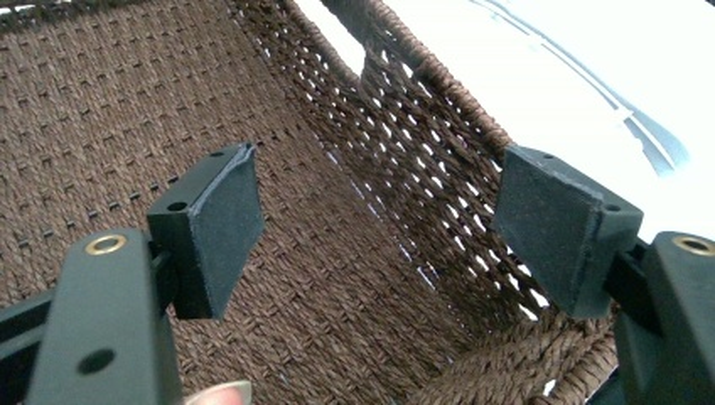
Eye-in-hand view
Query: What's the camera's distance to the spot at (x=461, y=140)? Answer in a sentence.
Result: The distance between the camera and the spot at (x=461, y=140) comes out to 15 centimeters.
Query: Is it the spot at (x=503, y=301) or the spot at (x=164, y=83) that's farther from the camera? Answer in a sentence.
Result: As for the spot at (x=503, y=301) and the spot at (x=164, y=83), the farther away is the spot at (x=164, y=83).
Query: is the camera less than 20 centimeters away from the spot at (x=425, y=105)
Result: yes
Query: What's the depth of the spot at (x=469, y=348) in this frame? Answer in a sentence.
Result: In camera coordinates, the spot at (x=469, y=348) has a depth of 21 centimeters.
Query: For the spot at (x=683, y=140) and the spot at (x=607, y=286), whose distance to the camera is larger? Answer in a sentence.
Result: Between the spot at (x=683, y=140) and the spot at (x=607, y=286), the object deeper in the scene is the spot at (x=683, y=140).
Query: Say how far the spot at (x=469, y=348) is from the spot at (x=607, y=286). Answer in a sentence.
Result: Taking depth into account, the spot at (x=469, y=348) and the spot at (x=607, y=286) are 14 centimeters apart.
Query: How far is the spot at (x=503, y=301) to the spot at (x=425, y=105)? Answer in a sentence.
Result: The distance of the spot at (x=503, y=301) from the spot at (x=425, y=105) is about 10 centimeters.
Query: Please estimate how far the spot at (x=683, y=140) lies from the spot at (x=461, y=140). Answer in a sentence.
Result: The distance from the spot at (x=683, y=140) to the spot at (x=461, y=140) is 31 centimeters.
